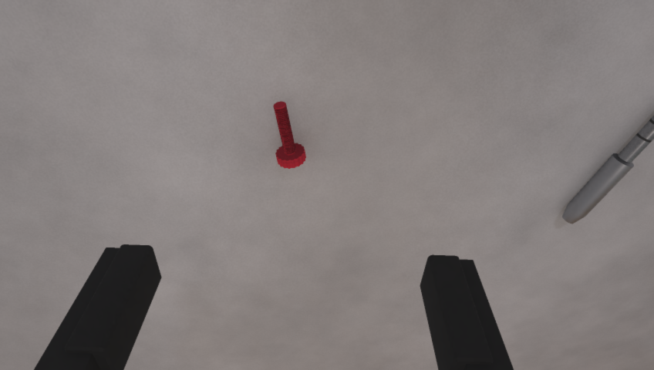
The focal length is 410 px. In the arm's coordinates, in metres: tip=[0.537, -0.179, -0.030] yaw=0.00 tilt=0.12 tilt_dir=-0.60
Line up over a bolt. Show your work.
Bolt: at (288, 149)
Where the gripper would land: (286, 121)
Offset right in the picture ≈ 0.001 m
Offset up in the picture ≈ -0.012 m
Picture right, in the arm's axes = (cos(yaw), sin(yaw)) = (cos(0.00), sin(0.00)) = (1.000, 0.000)
Picture up, in the arm's axes = (-sin(yaw), cos(yaw)) = (0.000, 1.000)
Move = offset right × picture right + offset up × picture up = 0.001 × (1.000, 0.000) + (-0.012) × (0.000, 1.000) = (0.001, -0.012) m
New position = tip + move = (0.537, -0.179) + (0.001, -0.012) = (0.538, -0.191) m
Distance to move = √(0.001² + (-0.012)²) = 0.012 m
Already lined up (within 0.02 m)? 0.012 < 0.02, so yes
